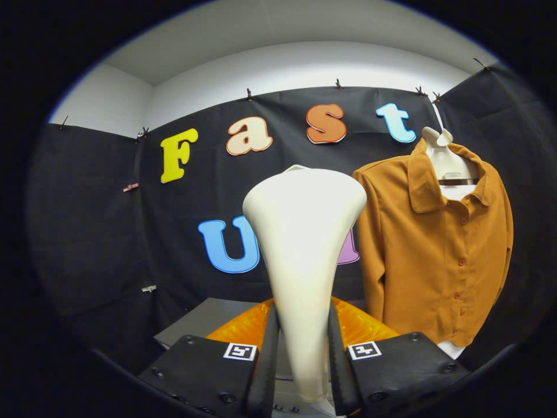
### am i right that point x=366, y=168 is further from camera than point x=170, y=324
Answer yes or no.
No.

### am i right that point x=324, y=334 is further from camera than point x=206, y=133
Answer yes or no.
No.

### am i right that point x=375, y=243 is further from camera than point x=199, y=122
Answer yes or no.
No.

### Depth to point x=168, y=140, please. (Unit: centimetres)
About 97.9 cm.

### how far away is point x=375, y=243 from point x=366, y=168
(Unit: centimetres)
About 16.4 cm.

